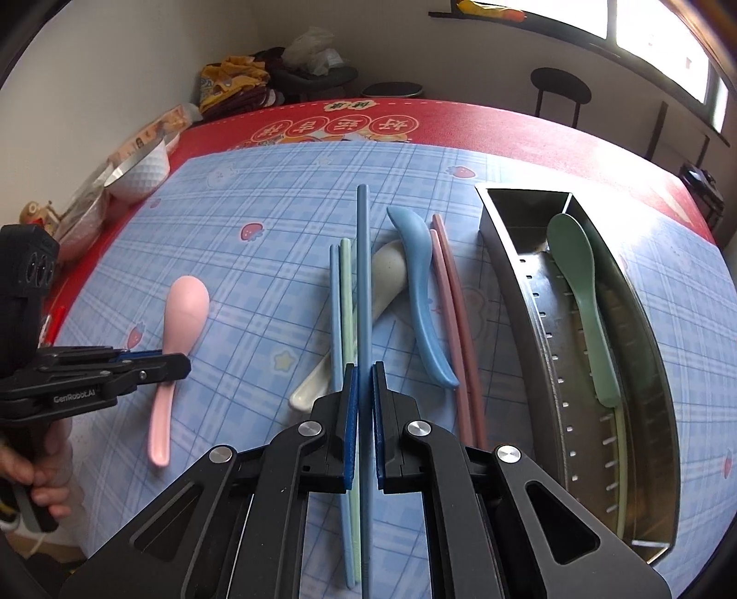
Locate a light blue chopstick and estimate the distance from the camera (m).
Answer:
[334,300], 0.181 m

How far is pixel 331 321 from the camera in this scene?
17.4 centimetres

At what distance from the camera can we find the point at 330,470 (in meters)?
0.067

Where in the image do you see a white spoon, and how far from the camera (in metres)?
(387, 281), 0.183 metres

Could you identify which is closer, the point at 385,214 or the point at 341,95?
the point at 385,214

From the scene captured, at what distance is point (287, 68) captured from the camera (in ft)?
2.445

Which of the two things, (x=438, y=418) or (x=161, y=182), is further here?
(x=161, y=182)

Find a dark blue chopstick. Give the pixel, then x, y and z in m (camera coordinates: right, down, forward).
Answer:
(362, 276), at (-0.001, -0.014, 0.135)

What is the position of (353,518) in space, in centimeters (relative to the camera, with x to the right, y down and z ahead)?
(-0.5, 10.9, 11.7)

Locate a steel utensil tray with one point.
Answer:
(501, 257)

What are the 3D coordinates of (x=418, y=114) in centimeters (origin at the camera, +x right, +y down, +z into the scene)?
(8.5, -29.8, 36.6)

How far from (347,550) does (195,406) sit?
0.139 meters

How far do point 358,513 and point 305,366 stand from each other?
0.096 metres

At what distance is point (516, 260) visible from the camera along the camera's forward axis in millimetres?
148

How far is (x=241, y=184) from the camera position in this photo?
0.315 metres

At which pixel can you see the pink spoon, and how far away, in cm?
(186, 303), 17.7 cm

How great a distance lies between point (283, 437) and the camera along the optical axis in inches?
2.91

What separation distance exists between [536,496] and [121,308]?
37.4 cm

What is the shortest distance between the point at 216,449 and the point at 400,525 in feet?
0.361

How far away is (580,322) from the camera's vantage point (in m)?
0.159

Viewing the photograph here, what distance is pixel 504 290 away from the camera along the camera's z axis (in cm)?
17.6

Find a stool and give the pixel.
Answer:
(560,89)

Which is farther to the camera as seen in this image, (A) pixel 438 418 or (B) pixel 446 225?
(B) pixel 446 225
